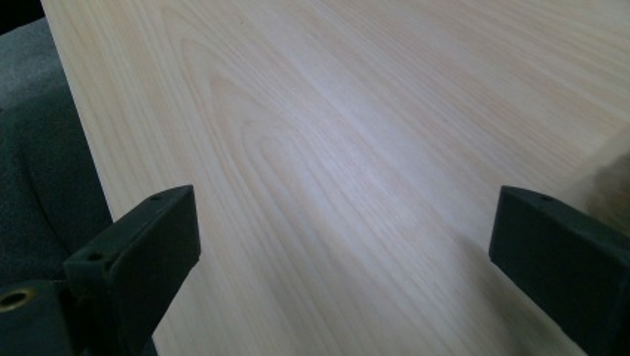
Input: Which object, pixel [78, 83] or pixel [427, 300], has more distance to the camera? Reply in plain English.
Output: It would be pixel [78, 83].
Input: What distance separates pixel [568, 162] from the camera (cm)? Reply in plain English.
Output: Pixel [568, 162] sits about 12.1 cm away.
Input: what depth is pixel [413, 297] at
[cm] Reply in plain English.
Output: It's 10.7 cm away.
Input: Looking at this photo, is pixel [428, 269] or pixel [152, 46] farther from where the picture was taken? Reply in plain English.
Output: Pixel [152, 46] lies farther out.
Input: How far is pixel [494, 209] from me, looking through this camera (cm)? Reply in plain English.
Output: 11.7 cm or so.
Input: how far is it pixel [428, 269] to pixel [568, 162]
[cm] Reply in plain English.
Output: My estimate is 6.9 cm.
